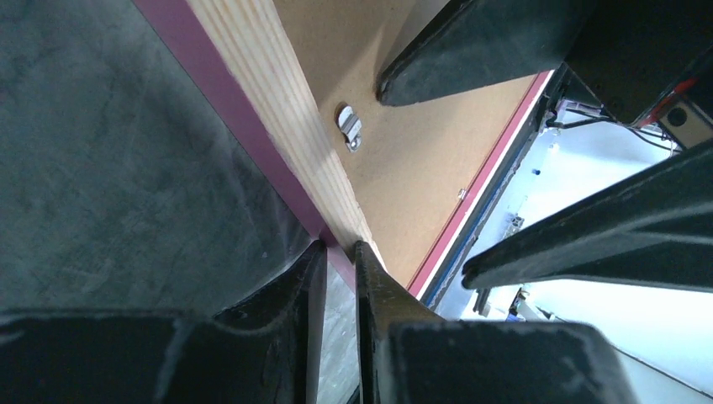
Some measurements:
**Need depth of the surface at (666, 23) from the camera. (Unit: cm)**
About 10.7 cm from the camera.

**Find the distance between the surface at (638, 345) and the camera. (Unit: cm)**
I'd say 218.3 cm.

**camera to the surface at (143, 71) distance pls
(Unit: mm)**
Looks like 73 mm.

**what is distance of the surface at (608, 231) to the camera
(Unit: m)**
0.076 m.

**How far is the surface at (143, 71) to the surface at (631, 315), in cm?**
Roughly 271.3 cm in a straight line.

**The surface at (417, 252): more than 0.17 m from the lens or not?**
yes

